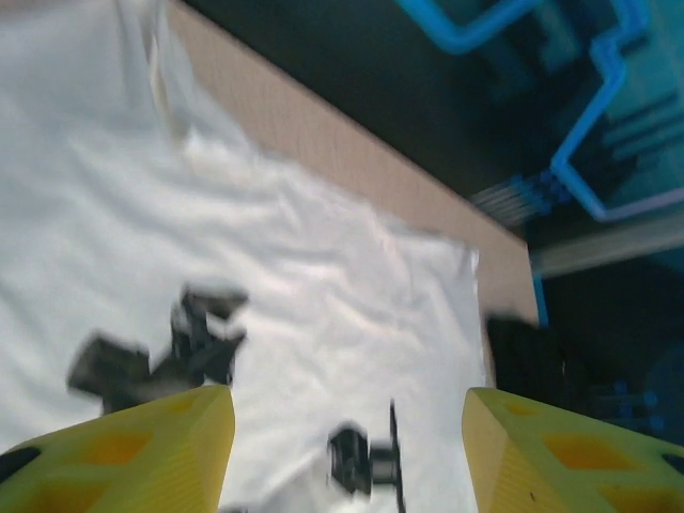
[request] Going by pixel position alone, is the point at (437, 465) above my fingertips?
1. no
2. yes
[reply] 1.
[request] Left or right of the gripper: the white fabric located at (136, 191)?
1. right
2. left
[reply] 2.
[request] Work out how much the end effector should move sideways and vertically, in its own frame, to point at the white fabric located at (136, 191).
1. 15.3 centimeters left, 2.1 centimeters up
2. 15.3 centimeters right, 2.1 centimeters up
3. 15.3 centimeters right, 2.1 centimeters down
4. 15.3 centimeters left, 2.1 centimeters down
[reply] 4.
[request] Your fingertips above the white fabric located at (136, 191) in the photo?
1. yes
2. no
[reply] 2.
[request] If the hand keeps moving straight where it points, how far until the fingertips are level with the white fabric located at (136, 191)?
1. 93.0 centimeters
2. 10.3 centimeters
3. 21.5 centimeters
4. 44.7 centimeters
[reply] 3.
